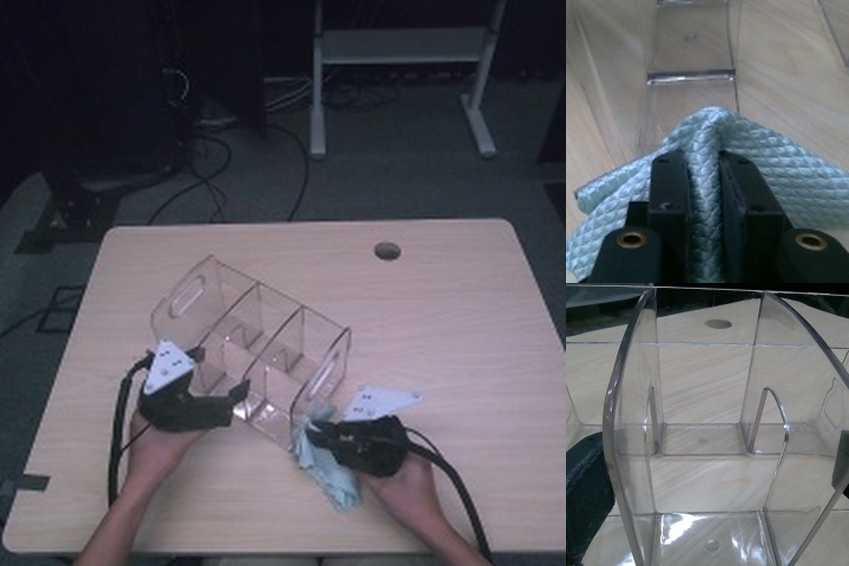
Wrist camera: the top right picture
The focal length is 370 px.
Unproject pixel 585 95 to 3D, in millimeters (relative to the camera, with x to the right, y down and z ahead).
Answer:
(-67, -25, 195)

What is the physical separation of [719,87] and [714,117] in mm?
87

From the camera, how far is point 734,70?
20.4 centimetres

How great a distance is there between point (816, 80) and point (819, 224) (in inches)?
4.07

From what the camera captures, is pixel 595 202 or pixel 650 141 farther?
pixel 650 141

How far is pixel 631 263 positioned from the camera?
5.9 cm

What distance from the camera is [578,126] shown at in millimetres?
179

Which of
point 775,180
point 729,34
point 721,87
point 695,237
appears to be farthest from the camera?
point 729,34

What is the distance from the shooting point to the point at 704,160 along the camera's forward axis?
3.90 inches

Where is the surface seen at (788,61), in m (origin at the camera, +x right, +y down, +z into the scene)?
(0.043, -0.043, 0.208)

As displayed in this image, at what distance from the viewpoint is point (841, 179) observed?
10.6 cm

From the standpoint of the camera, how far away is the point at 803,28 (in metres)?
0.229

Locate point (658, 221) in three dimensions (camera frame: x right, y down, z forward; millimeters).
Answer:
(-10, 15, 70)

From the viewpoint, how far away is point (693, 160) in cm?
10.0

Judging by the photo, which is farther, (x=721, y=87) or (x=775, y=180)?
(x=721, y=87)

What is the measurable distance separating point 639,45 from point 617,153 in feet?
0.285

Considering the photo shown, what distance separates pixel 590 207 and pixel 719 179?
4.5 cm

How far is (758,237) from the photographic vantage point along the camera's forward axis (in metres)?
0.070

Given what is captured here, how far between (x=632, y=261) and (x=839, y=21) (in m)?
0.215

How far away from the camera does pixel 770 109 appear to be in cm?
18.3

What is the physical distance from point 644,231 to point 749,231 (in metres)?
0.020

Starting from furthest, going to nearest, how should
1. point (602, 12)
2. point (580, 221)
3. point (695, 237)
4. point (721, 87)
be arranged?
point (602, 12) > point (721, 87) > point (580, 221) > point (695, 237)
